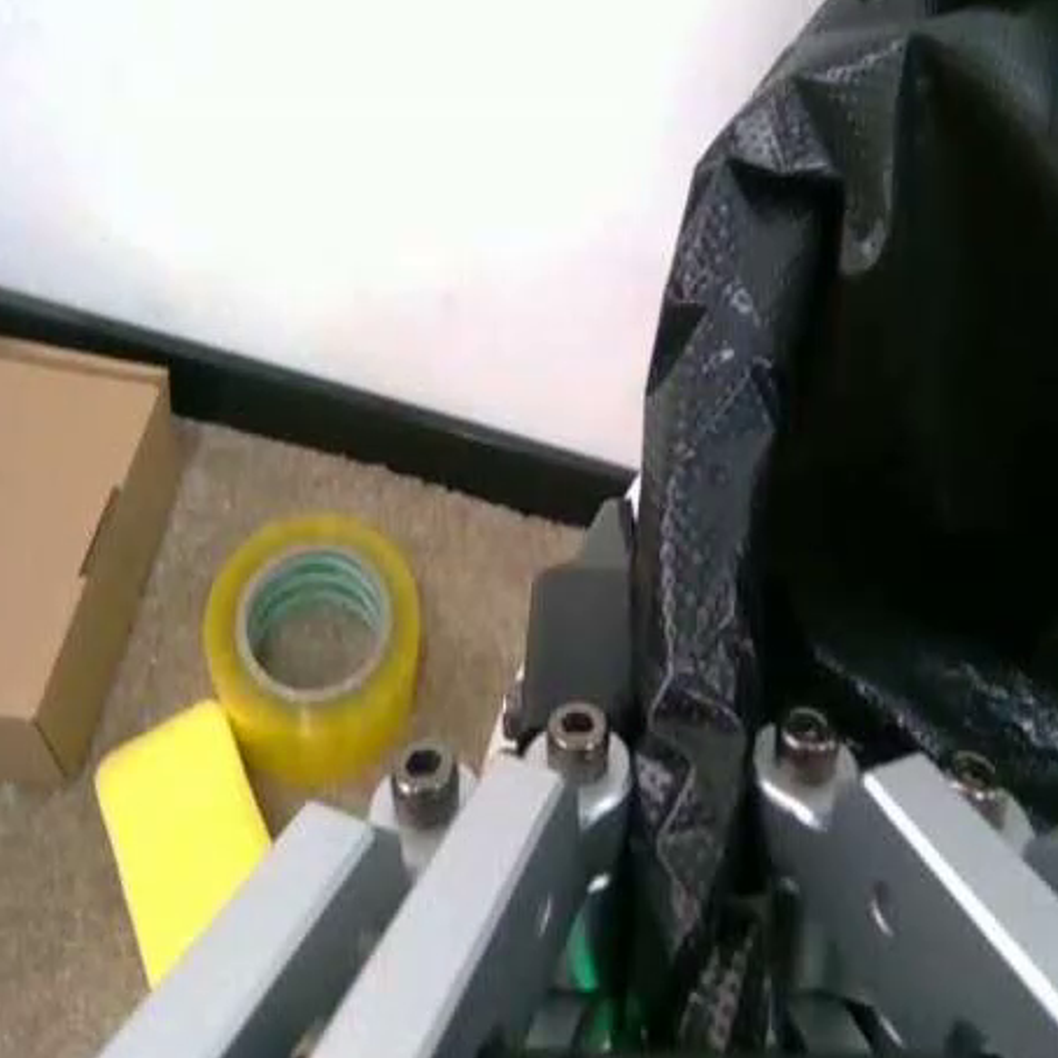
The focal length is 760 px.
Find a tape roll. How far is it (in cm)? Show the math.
Location: (313, 737)
Edges: (206, 650), (418, 650)
Size in the image = 418 - 206 = 212 px
Physical size ~ 11.7 cm
Depth = focal length * physical size / size in the image = 760 * 11.7 / 212 = 41.9 cm
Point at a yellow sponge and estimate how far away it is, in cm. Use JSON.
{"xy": [189, 835], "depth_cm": 38.3}
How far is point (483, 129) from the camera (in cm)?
40.6
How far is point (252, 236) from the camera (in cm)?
45.8
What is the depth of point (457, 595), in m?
0.52
